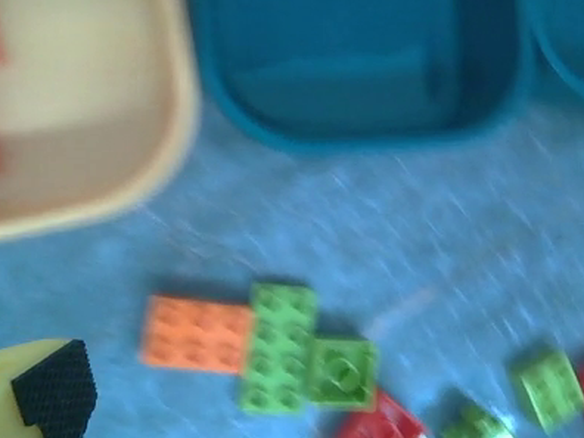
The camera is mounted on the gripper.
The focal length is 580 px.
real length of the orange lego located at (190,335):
4.7 cm
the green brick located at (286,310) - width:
3.0 cm
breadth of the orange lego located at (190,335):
3.1 cm
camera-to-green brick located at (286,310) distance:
30.1 cm
